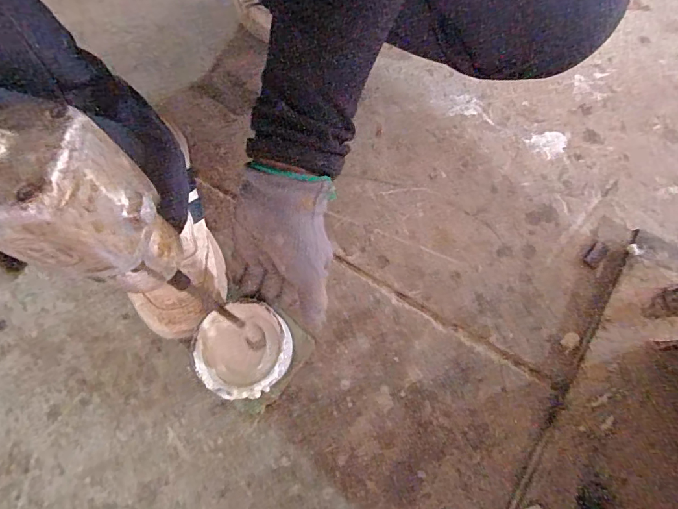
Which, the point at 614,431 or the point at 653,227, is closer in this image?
the point at 614,431

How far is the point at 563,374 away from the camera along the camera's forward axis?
38.6 centimetres

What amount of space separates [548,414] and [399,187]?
26.0 centimetres

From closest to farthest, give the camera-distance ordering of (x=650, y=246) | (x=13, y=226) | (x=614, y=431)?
(x=13, y=226), (x=614, y=431), (x=650, y=246)

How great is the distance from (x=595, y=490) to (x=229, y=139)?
484mm

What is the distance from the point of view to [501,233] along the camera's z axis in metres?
0.440

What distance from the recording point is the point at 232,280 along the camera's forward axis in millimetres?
382

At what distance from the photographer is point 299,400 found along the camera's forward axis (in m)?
0.399

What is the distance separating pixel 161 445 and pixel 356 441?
0.179 metres

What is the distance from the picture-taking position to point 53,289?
0.434 meters

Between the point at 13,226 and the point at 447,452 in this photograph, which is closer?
the point at 13,226

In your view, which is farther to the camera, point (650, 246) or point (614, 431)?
point (650, 246)

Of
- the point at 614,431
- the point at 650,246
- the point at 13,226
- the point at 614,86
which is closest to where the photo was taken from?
the point at 13,226

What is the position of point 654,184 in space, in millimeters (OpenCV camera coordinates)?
(333, -74, 444)

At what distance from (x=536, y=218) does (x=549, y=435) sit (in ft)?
0.690

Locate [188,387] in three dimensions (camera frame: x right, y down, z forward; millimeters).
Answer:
(-143, 126, 406)

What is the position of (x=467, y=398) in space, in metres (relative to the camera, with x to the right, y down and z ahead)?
(0.120, 0.134, 0.395)

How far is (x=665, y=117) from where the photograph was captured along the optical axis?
46.5cm

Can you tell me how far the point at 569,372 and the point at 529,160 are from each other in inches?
8.80

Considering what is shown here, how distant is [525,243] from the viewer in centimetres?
43.5

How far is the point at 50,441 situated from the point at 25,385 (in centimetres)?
5.9

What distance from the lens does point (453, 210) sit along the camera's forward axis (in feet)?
1.472

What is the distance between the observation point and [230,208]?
1.522 ft
